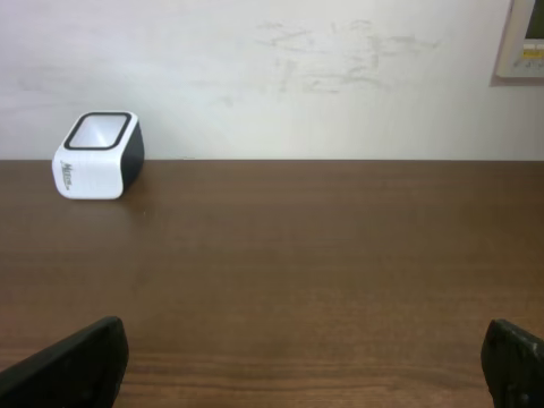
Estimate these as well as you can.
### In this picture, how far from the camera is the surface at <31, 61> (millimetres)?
580 millimeters

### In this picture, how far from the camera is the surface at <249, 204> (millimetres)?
500 millimeters

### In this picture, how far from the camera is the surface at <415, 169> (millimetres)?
589 millimeters

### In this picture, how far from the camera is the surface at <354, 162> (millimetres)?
618 millimeters

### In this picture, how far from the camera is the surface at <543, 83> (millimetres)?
551 millimeters

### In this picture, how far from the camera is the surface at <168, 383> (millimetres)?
273 millimeters

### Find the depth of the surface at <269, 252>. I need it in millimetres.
406 millimeters

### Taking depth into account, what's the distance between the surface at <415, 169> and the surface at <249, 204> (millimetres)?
286 millimeters

